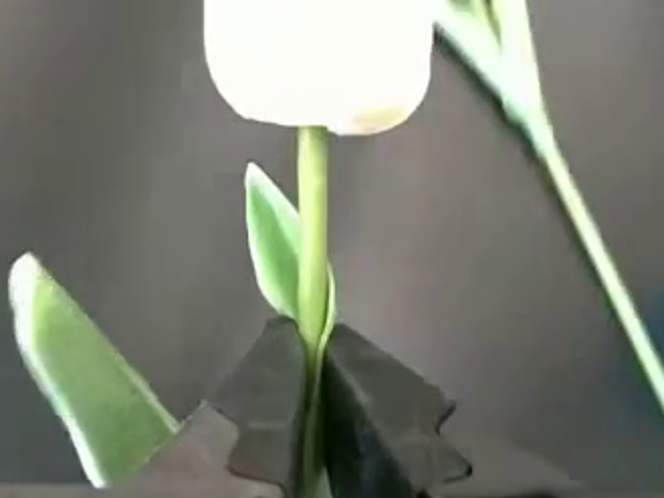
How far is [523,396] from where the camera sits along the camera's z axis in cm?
25.5

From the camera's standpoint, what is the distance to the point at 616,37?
32.1 centimetres

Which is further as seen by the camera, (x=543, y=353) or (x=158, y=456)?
(x=543, y=353)

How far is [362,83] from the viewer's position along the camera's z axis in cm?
9.0

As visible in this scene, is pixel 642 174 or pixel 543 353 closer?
pixel 543 353

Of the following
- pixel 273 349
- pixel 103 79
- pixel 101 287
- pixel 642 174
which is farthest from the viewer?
pixel 642 174

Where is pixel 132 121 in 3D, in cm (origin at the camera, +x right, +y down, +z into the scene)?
(-8.1, -5.1, 25.5)

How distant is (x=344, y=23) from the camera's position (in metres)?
0.088

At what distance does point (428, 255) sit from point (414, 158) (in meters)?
0.042

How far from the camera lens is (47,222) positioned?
0.771 feet

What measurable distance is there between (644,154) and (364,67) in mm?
251

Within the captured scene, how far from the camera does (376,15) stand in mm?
88

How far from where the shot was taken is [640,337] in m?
0.272

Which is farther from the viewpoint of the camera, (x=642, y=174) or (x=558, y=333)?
(x=642, y=174)

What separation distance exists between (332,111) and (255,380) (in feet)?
0.124

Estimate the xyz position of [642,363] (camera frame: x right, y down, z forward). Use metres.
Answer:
(0.119, 0.044, 0.269)

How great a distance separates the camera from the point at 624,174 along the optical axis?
0.974 ft

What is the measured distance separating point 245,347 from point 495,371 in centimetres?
9.5

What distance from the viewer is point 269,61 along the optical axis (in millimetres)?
91

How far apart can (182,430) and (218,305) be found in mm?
175

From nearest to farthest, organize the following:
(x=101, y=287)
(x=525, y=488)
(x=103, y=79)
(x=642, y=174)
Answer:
(x=525, y=488) < (x=101, y=287) < (x=103, y=79) < (x=642, y=174)

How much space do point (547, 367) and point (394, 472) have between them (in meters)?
0.209

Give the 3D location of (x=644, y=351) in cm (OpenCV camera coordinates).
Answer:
(12.0, 4.0, 27.1)
